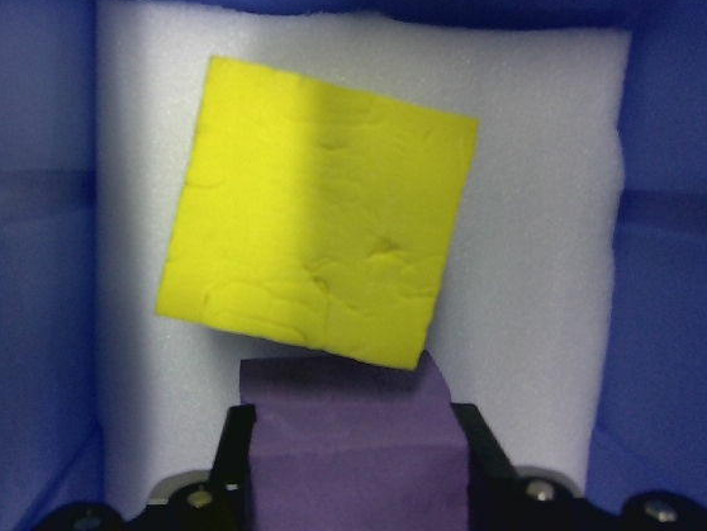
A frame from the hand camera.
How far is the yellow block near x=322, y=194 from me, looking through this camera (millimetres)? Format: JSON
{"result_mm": 130}
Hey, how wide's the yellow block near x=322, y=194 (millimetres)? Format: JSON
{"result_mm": 60}
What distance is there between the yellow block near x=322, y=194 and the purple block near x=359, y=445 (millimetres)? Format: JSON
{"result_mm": 56}
